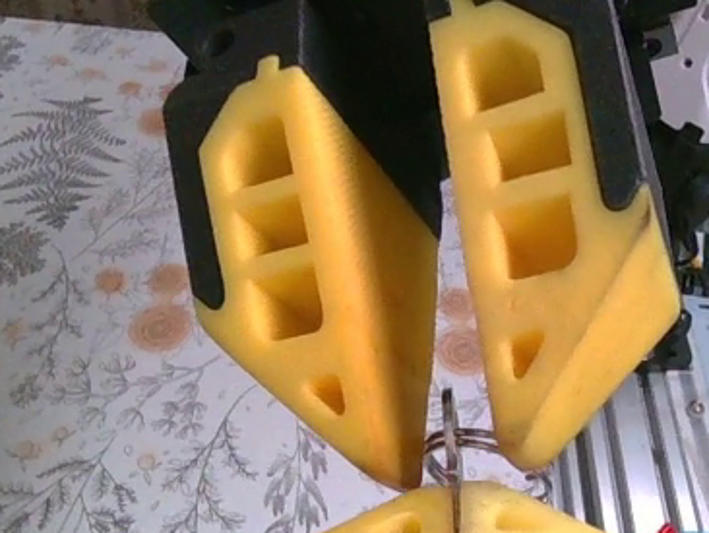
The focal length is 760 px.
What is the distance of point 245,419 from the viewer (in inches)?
18.67

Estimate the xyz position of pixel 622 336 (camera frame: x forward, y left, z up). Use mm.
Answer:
(98, -36, -9)

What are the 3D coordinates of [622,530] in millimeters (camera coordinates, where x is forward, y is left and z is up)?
(431, -158, -155)

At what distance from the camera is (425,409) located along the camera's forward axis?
123 millimetres

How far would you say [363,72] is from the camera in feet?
0.463

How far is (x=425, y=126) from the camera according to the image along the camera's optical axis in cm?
15.9

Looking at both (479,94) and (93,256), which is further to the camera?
(93,256)

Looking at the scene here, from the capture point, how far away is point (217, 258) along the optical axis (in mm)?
117

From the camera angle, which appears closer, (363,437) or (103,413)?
(363,437)

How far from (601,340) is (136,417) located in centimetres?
42.0

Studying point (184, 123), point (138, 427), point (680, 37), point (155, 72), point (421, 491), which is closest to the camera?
point (421, 491)

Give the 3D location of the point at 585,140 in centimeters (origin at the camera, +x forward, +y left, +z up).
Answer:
(9.5, -3.0, 1.6)

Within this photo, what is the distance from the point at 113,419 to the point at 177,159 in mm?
385

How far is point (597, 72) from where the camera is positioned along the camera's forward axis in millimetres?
95

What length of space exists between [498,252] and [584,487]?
0.394m

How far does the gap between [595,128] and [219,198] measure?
0.187 feet

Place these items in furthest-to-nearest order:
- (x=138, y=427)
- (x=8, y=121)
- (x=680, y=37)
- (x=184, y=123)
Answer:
(x=8, y=121), (x=138, y=427), (x=680, y=37), (x=184, y=123)

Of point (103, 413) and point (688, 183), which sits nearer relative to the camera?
point (688, 183)

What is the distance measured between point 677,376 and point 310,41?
0.456 metres

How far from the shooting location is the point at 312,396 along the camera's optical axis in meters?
0.109

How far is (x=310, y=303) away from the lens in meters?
0.117

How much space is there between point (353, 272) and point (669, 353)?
0.453m

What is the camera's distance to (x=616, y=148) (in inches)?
3.64
